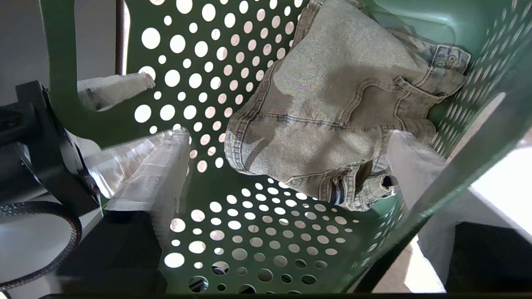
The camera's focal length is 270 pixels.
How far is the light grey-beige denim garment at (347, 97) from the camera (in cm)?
33.2
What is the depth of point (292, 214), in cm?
34.1
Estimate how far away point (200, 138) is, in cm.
29.1
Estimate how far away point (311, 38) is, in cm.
32.4
